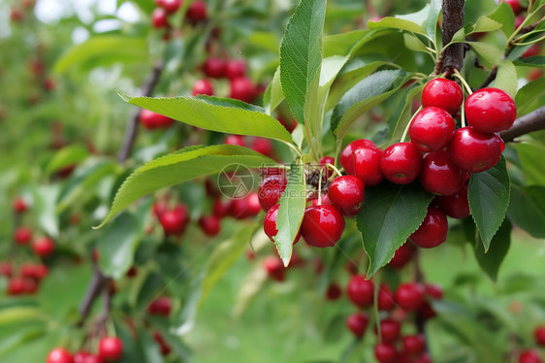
How wide is the dark red cherry at <490, 111>, for grasping purposes, in centimeters? Leave out the unit. 2.0
I'm about to grab the ripe red cherry at <475, 149>. How wide is it, in centimeters? Leave out the unit. 2.0
How far does the green leaf at <182, 170> lie from the point of view of this shot, in centimeters? Leave out the unit. 30.8
How far off is the ripe red cherry at <475, 149> from whoever took this picture, in centimeters? Leave out the unit. 26.8
What distance is the dark red cherry at <490, 111> from the camera at, in centimeters? Leave out the unit. 26.8
